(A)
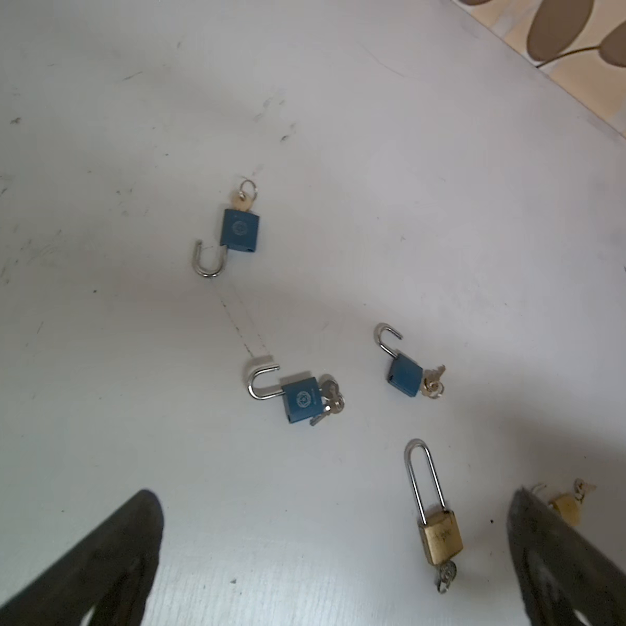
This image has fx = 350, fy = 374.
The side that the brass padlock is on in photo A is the right.
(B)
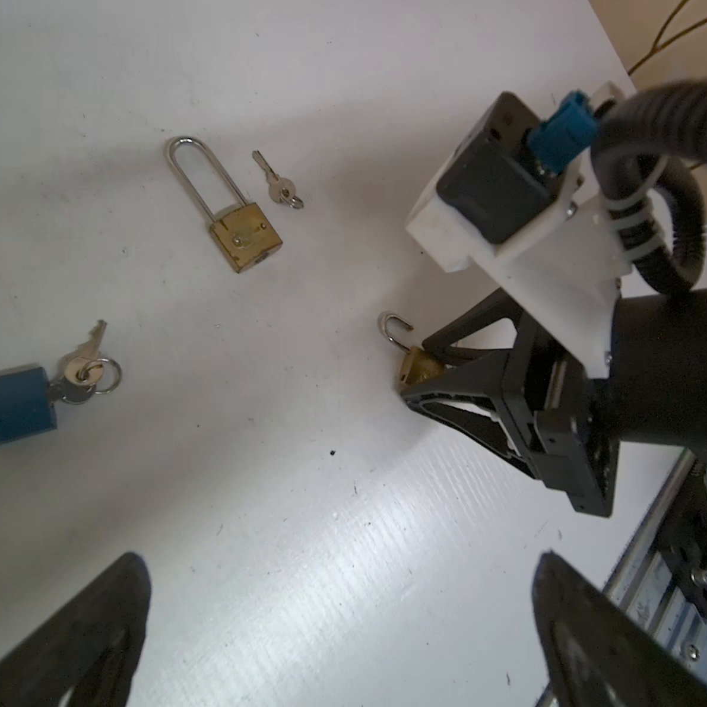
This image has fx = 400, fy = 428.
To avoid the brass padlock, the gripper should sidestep right.
